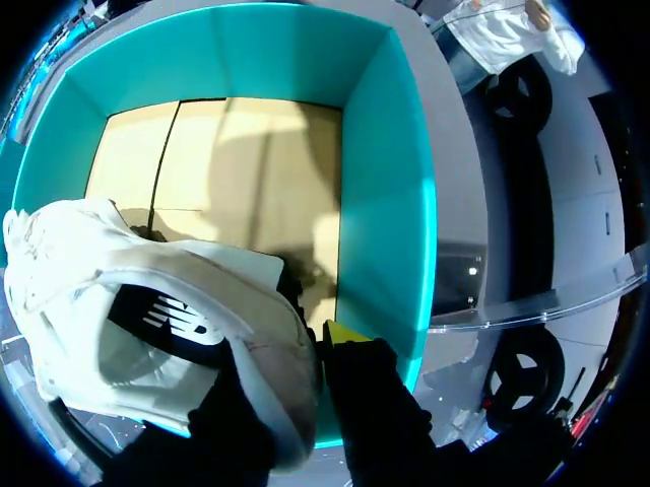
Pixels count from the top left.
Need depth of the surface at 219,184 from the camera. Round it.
0.20 m, roughly.

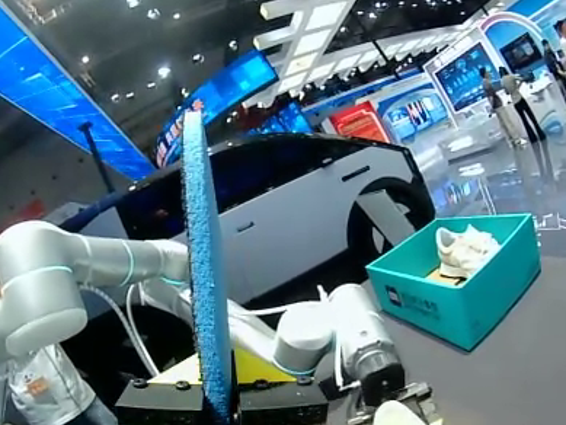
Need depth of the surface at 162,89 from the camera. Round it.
6.14 m, roughly.

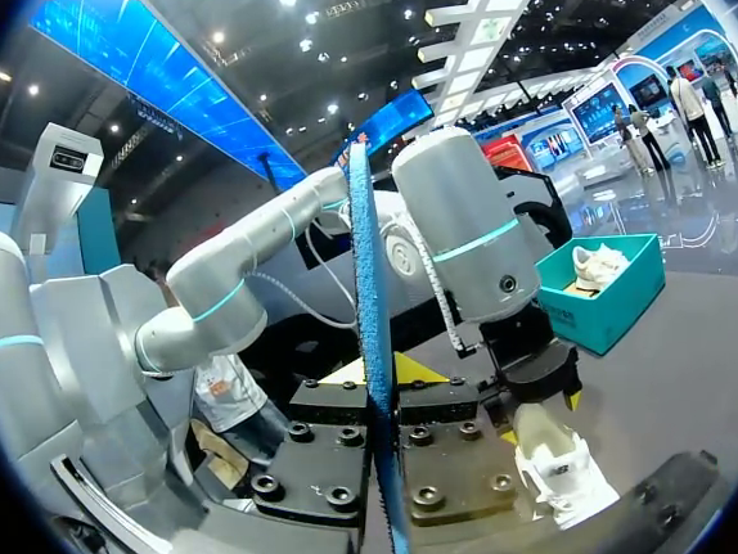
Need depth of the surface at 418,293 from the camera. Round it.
2.74 m, roughly.

